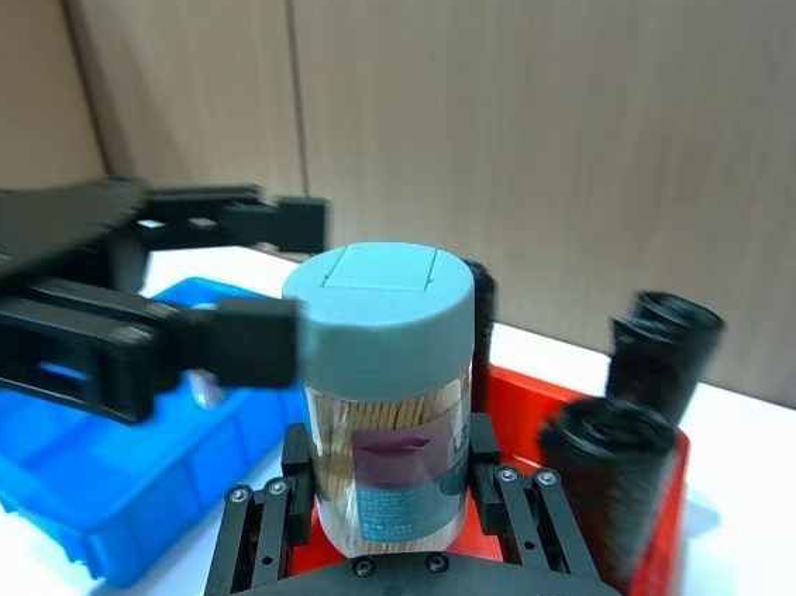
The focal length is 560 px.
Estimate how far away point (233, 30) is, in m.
0.63
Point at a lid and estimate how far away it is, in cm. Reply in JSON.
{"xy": [386, 324], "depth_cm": 11.2}
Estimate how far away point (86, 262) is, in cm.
13.3
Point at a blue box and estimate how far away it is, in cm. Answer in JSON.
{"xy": [145, 491], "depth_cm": 32.2}
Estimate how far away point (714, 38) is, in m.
0.40
